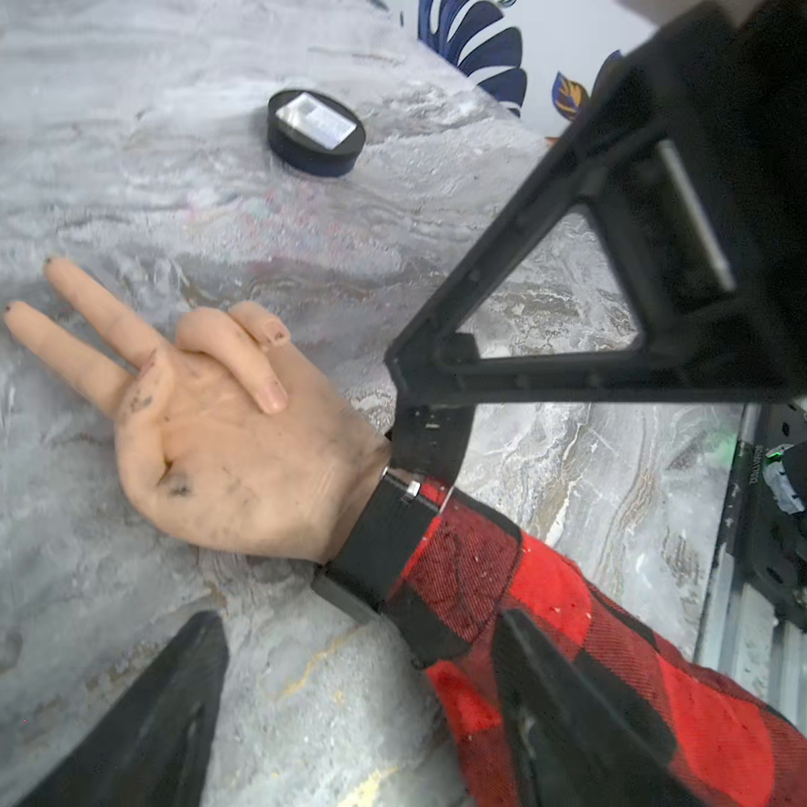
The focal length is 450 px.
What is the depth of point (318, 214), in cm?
33.9
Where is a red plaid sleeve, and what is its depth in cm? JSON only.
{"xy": [481, 567], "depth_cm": 15.8}
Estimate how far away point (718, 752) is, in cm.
15.5
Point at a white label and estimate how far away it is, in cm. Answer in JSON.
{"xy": [306, 113], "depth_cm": 36.7}
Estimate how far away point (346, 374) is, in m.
0.272
